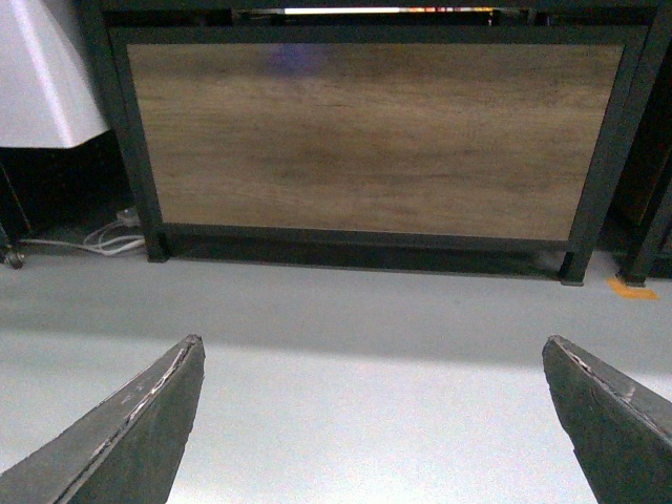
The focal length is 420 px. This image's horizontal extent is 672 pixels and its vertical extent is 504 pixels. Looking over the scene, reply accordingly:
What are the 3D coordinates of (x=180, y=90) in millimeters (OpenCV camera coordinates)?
(-330, -353, 881)

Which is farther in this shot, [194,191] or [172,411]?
[194,191]

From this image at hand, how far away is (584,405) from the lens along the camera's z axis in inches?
3.36

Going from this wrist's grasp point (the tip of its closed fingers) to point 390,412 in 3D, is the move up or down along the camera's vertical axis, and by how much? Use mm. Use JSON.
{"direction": "down", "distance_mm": 244}

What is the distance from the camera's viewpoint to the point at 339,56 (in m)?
0.81

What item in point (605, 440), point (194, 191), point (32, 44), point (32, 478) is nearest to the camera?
point (32, 478)

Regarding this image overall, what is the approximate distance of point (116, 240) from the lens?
122.8 cm

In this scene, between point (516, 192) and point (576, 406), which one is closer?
point (576, 406)

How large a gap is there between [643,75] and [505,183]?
1.010ft

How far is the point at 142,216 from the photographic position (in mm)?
1068

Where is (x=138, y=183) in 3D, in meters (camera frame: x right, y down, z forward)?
(-0.483, -0.180, 1.015)

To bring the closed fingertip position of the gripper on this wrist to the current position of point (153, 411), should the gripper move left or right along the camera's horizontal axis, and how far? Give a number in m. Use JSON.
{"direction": "left", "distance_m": 0.042}

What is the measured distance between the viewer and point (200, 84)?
86.9 centimetres

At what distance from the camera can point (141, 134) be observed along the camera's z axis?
3.101 feet

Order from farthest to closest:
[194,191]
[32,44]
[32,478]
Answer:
[194,191], [32,44], [32,478]

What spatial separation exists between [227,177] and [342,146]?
284 mm

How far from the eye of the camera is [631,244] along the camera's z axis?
102.5 centimetres

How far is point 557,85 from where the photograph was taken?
2.635 ft

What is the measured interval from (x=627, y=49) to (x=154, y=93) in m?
0.94

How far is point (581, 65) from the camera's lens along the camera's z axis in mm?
783

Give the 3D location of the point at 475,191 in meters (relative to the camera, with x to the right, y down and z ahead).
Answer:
(0.309, -0.145, 0.927)

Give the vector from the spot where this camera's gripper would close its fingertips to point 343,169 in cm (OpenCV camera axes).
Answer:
(1.0, -21.7, 83.2)

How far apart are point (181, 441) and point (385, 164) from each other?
874 millimetres

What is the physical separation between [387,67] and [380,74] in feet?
0.06

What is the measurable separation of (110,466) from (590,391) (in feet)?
0.29

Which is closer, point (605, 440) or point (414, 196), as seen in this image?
point (605, 440)

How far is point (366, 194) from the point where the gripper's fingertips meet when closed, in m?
0.88
